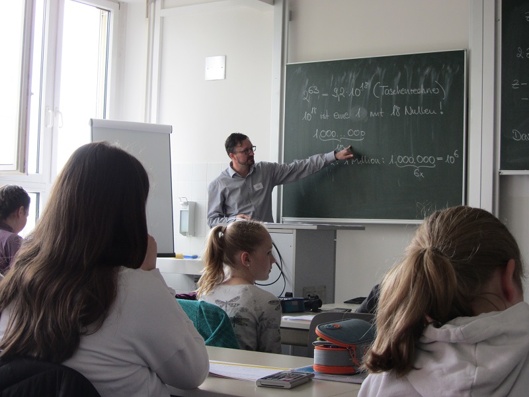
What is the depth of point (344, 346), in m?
1.704
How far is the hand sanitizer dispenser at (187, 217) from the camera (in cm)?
543.8
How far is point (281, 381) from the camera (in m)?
1.566
